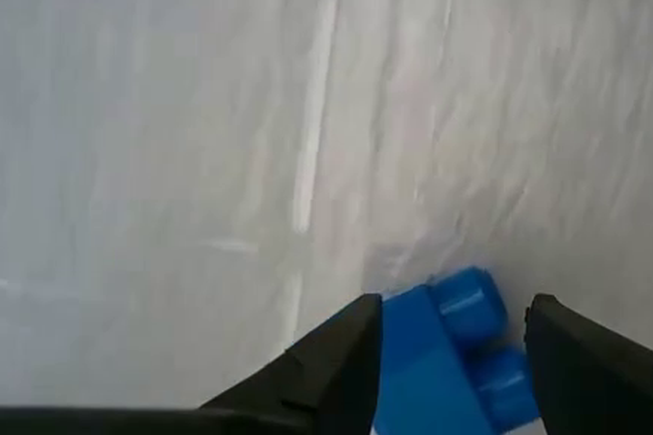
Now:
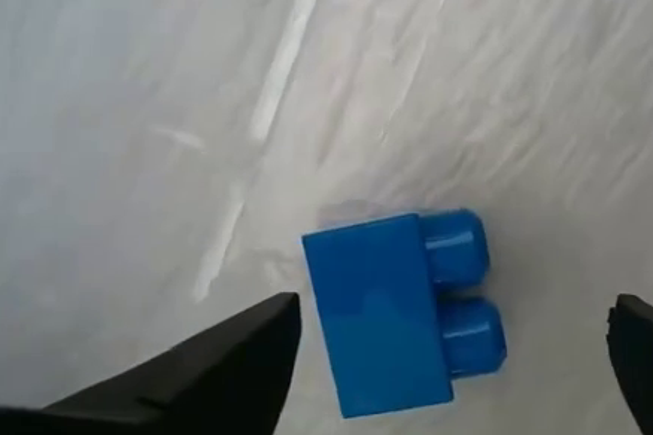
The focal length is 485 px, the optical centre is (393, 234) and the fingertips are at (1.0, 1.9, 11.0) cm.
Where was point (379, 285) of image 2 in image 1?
[412, 354]
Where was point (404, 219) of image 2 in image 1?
[418, 291]
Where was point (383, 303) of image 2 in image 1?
[415, 372]
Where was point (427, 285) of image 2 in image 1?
[451, 348]
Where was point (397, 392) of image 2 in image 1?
out of view
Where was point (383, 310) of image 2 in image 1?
[417, 379]
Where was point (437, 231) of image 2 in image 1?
[450, 293]
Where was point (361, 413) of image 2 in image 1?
out of view
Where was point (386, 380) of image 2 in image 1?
out of view
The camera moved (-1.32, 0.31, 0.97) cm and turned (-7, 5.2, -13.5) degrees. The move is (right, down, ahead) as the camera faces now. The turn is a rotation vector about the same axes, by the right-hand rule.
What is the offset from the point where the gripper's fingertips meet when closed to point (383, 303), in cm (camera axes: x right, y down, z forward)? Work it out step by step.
Same point in image 1: (415, 372)
Lens distortion: small
With the camera's turn undone = (415, 372) rotated by (7, -5.2, 13.5) degrees = (346, 307)
Disparity in x = 346 - 383 = -37 px
Pixels from centre = 346 - 393 = -47 px
Depth = (focal length · move right - pixels from centre · move ahead) / disparity = (485 · (-1.32) - (-47) · 0.97) / (-37) = (-640.2 - (-45.59)) / (-37) = -594.61 / (-37) = 16.1 cm
Right of the camera = (x - centre x) · depth / focal length = (383 - 393) · 16.1 / 485 = -0.3 cm
Down from the camera = (y - centre y) · depth / focal length = (303 - 234) · 16.1 / 485 = 2.3 cm
Offset = (right, down, depth) - fingertips = (-0.3, 2.3, 16.1) - (1.0, 1.9, 11.0) = (-1.3, 0.4, 5.1) cm
Between the fingers? no
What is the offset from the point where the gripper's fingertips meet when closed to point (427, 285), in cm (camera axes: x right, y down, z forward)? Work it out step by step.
Same point in image 1: (451, 348)
Lens distortion: small
With the camera's turn undone = (451, 348) rotated by (7, -5.2, 13.5) degrees = (386, 292)
Disparity in x = 386 - 427 = -41 px
Pixels from centre = 386 - 393 = -7 px
Depth = (focal length · move right - pixels from centre · move ahead) / disparity = (485 · (-1.32) - (-7) · 0.97) / (-41) = (-640.2 - (-6.79)) / (-41) = -633.41 / (-41) = 15.4 cm
Right of the camera = (x - centre x) · depth / focal length = (427 - 393) · 15.4 / 485 = 1.1 cm
Down from the camera = (y - centre y) · depth / focal length = (285 - 234) · 15.4 / 485 = 1.6 cm
Offset = (right, down, depth) - fingertips = (1.1, 1.6, 15.4) - (1.0, 1.9, 11.0) = (0.1, -0.3, 4.4) cm
Between the fingers? no
